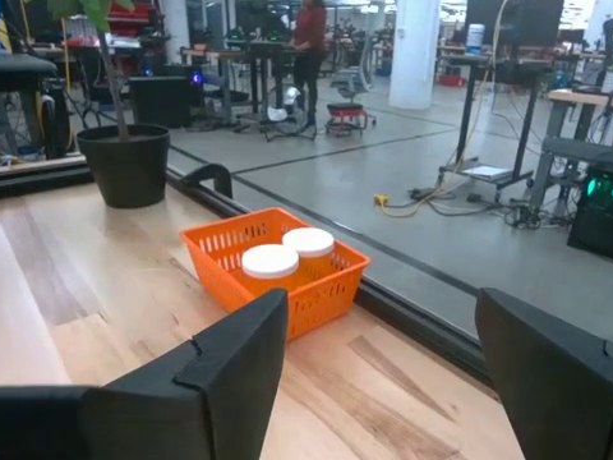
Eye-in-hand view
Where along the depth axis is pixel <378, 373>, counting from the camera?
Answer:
Pixel <378, 373> has a depth from the camera of 1 foot.
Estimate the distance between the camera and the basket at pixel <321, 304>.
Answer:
The basket at pixel <321, 304> sits 1 foot from the camera.
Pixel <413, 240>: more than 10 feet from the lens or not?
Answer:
No.
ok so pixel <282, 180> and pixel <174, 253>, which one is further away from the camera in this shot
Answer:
As for pixel <282, 180> and pixel <174, 253>, the farther away is pixel <282, 180>.
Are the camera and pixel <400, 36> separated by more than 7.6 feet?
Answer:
Yes.
